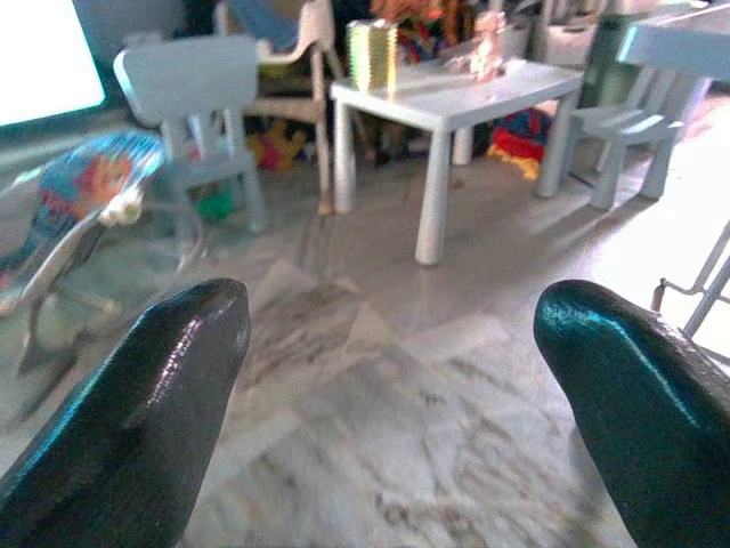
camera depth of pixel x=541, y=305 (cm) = 10.3
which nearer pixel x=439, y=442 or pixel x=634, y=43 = pixel x=634, y=43
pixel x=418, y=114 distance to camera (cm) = 122.9
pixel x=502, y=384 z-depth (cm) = 106.5
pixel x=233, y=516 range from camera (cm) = 83.0
